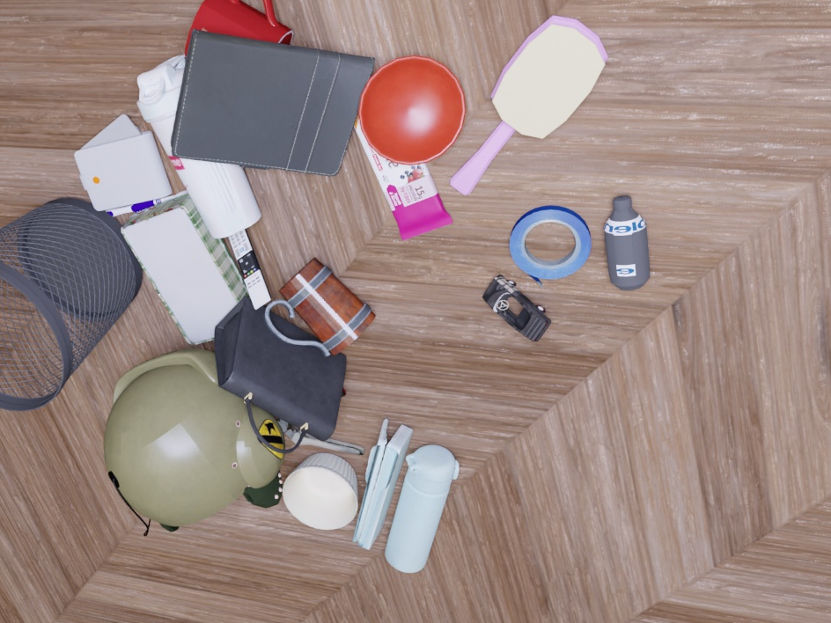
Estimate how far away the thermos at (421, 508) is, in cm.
118.6
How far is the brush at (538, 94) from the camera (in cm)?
91.2
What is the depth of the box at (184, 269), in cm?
111.1
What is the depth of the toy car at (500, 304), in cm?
100.5
